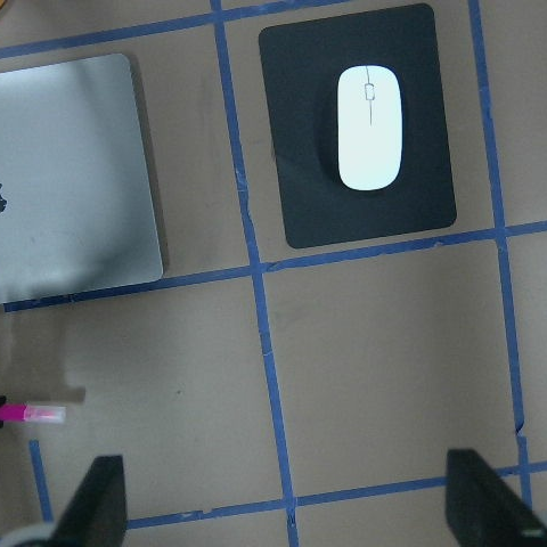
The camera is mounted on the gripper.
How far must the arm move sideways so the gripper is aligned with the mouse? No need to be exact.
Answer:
Looks like 97 mm right.
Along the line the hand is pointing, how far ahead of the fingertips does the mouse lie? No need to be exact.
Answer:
Close to 333 mm.
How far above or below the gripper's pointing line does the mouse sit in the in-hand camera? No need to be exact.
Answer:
Looks like 191 mm up.
